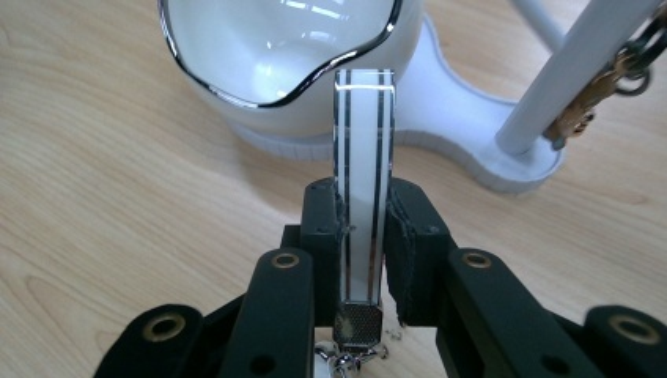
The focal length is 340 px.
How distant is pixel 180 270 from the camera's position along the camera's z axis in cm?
19.5

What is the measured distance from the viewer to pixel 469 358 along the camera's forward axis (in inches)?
2.55

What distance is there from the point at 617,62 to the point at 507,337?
14.7cm

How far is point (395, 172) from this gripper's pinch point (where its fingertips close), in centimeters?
10.9

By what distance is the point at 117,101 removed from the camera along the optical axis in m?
0.249

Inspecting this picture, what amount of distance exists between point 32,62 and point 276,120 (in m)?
0.249

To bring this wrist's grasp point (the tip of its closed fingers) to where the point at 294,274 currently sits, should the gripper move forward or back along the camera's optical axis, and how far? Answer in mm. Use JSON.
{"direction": "back", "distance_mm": 46}

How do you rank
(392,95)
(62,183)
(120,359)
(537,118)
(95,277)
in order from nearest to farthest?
(120,359) < (392,95) < (537,118) < (95,277) < (62,183)

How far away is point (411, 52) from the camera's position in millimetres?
167

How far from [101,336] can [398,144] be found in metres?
0.202

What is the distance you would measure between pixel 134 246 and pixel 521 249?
0.735ft

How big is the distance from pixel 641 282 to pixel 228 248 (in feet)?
0.742

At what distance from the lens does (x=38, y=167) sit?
22.8 centimetres

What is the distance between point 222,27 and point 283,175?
0.330 ft

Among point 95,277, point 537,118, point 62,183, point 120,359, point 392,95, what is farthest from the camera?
point 62,183

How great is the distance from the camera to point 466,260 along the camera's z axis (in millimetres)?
71

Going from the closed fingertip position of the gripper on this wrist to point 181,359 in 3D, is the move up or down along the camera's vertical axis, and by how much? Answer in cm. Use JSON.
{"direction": "down", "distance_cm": 1.9}

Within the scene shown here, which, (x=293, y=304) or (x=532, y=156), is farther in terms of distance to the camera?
(x=532, y=156)

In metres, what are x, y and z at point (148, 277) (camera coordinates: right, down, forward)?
(-0.105, 0.051, 0.193)

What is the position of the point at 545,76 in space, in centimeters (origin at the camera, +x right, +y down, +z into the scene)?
(9.8, -5.2, 15.7)

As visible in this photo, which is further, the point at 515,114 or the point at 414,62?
the point at 414,62

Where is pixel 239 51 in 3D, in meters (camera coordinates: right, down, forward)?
(-0.061, -0.091, 0.225)

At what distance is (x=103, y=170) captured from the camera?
224mm

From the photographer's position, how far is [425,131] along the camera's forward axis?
0.689 ft

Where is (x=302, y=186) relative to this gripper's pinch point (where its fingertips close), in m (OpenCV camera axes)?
(-0.027, -0.008, 0.101)

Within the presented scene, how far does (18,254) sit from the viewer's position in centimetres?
20.3

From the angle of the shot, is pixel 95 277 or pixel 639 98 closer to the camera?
pixel 95 277
